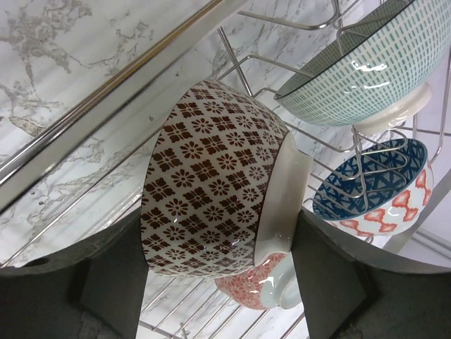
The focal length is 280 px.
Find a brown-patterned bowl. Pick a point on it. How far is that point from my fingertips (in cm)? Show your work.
Where the fingertips would meet: pixel (220, 208), depth: about 14.9 cm
Brown-patterned bowl: pixel (226, 183), depth: about 10.9 cm
Ahead = object depth - fingertip depth = 10.9 - 14.9 = -4.0 cm
Right of the fingertips: about 0.3 cm
Down from the fingertips: about -1.6 cm
Straight-line distance = sqrt(ahead^2 + right^2 + down^2) = sqrt((-4.0)^2 + 0.3^2 + (-1.6)^2) = 4.3 cm
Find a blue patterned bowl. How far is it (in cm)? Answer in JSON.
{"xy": [399, 195], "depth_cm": 21.5}
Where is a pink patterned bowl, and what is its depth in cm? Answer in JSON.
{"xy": [268, 286], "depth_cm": 23.9}
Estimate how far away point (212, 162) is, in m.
0.109
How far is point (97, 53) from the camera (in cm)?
16.5
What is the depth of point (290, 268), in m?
0.240
